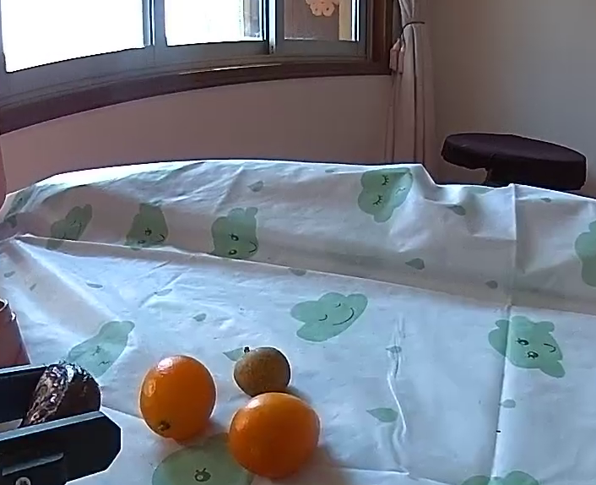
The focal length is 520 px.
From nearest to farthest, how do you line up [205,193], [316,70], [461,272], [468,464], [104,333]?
[468,464], [104,333], [461,272], [205,193], [316,70]

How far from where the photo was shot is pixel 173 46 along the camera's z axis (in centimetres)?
155.1

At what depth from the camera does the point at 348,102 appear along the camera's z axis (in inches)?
85.53

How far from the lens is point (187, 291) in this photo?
14.37 inches

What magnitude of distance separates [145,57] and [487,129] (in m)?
1.63

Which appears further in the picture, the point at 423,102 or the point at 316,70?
the point at 423,102

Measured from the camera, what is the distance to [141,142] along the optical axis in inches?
58.12

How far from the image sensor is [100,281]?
390mm

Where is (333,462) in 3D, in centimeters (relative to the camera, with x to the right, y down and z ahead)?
(1.4, 8.9, 19.8)

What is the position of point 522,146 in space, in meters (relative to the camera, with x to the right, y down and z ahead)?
(0.899, -0.435, 1.983)

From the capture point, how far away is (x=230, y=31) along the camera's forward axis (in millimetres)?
1783

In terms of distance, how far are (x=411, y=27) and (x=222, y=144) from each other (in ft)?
3.57

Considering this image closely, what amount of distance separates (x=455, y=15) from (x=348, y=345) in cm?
247.1

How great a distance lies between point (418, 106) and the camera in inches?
90.86

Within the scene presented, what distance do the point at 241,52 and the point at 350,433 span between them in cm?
177.6

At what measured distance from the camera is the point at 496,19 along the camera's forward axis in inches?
86.90

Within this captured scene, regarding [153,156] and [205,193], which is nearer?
[205,193]
